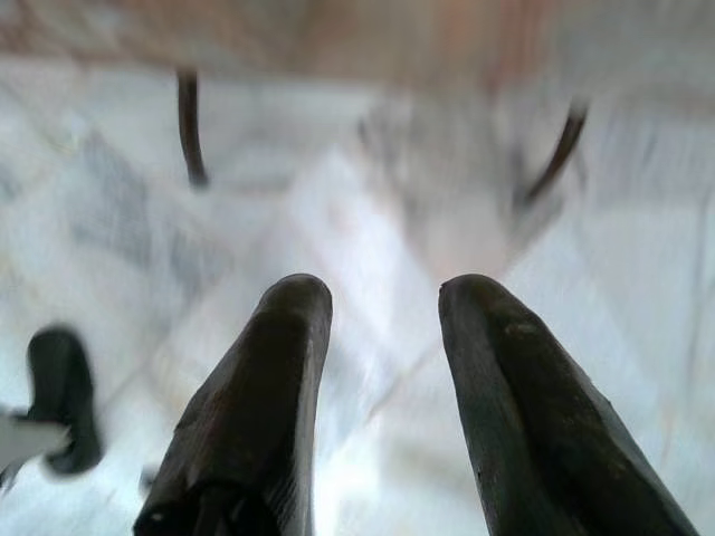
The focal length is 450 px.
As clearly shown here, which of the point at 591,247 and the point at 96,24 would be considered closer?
the point at 96,24

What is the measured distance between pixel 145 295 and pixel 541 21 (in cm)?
57.2

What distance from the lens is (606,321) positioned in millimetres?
695

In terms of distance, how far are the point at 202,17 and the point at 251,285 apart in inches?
15.53

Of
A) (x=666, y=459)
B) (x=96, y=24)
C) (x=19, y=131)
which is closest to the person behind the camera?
(x=96, y=24)

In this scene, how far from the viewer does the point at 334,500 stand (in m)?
0.653

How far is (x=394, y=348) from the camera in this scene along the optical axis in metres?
0.667

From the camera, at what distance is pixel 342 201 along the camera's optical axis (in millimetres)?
662

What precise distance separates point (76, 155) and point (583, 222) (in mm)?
751

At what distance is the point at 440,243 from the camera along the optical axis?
0.674 meters

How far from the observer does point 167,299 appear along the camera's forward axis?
632mm

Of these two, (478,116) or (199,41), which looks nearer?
(199,41)

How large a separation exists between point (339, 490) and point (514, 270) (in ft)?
1.370

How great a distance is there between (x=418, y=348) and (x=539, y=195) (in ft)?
0.951

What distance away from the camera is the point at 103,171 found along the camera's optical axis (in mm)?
627

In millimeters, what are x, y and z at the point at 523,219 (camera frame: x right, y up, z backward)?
(256, 67, -684)

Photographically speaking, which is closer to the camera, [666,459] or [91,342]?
[91,342]

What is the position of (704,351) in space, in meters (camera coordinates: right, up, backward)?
(0.556, -0.140, -0.711)

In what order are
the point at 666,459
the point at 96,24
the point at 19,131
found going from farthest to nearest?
the point at 666,459, the point at 19,131, the point at 96,24

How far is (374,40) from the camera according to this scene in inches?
13.13

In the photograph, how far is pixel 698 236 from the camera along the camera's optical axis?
0.706 metres

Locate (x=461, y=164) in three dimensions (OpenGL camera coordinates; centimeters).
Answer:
(16.1, 14.9, -67.9)

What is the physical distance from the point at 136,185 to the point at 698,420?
0.931m
